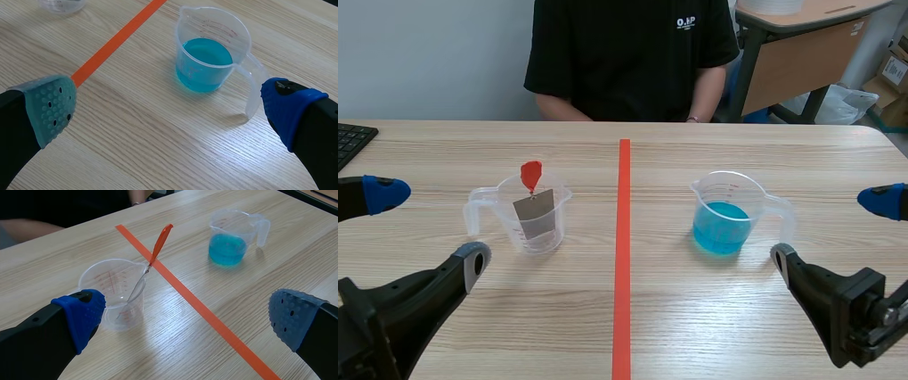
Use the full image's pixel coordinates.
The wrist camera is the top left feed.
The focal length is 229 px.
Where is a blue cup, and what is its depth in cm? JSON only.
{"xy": [210, 52], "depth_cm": 33.9}
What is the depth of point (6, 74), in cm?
30.6
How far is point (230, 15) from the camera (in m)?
0.296
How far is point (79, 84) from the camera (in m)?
0.310
